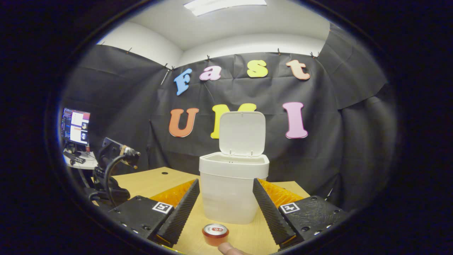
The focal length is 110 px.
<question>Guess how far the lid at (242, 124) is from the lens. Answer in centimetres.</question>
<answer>45.5 cm.</answer>
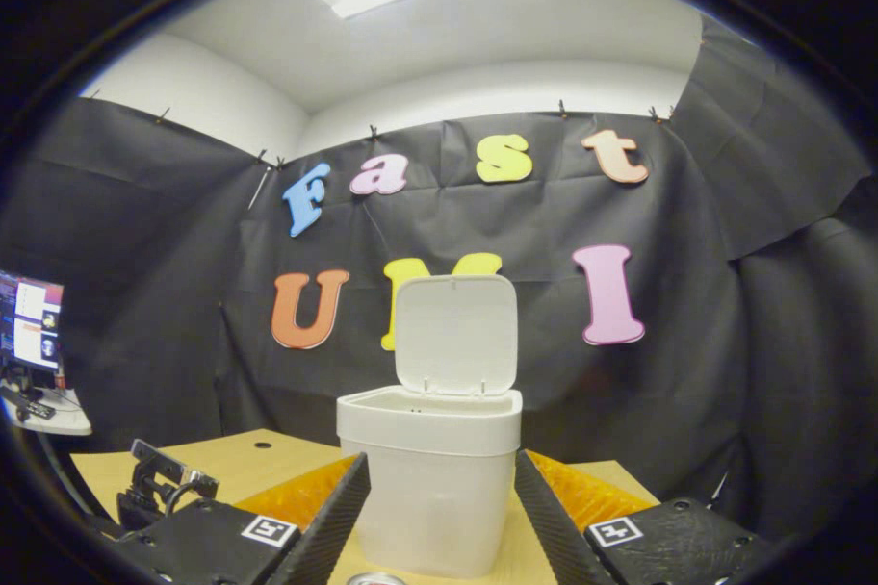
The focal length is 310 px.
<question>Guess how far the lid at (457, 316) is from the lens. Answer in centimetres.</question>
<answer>46.5 cm.</answer>
